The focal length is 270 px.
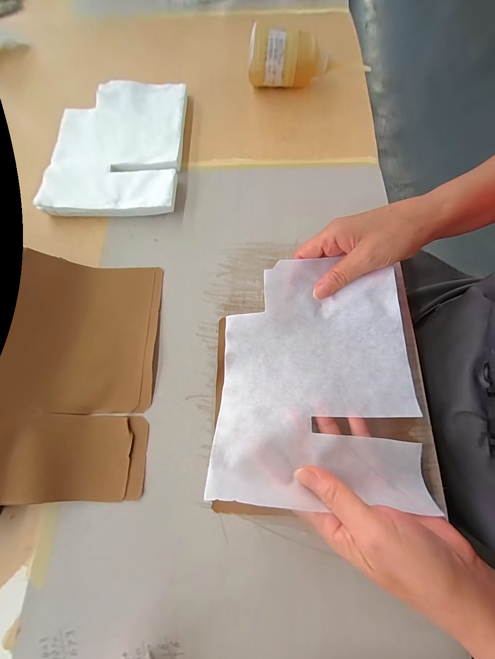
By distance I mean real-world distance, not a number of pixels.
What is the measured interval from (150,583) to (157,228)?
363 millimetres

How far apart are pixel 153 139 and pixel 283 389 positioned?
0.377 metres

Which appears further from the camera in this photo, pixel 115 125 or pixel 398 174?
pixel 398 174

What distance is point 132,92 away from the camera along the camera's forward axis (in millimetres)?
387

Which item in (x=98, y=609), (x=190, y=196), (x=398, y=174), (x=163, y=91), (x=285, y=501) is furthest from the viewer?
(x=398, y=174)

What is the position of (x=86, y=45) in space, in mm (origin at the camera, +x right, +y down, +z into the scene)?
(-294, -518, 487)

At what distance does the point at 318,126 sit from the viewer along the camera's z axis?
377 millimetres

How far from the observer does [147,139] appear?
0.369 m

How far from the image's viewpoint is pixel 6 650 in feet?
0.705

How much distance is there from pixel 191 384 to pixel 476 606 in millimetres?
248

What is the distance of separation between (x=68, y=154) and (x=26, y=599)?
487 mm

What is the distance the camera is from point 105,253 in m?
0.330

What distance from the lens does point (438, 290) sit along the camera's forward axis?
1.292ft

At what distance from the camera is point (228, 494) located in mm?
192

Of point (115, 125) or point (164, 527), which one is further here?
point (115, 125)

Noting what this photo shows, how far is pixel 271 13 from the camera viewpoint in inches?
18.40

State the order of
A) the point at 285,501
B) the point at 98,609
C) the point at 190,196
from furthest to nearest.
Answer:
the point at 190,196
the point at 98,609
the point at 285,501

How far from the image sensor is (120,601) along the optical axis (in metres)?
0.220

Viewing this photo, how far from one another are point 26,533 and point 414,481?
0.338 meters

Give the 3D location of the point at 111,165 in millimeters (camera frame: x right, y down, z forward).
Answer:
(-180, -217, 352)

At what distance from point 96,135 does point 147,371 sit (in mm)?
341

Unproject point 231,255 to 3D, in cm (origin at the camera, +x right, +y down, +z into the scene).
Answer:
(-1.9, -9.0, 32.5)

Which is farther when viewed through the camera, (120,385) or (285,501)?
(120,385)
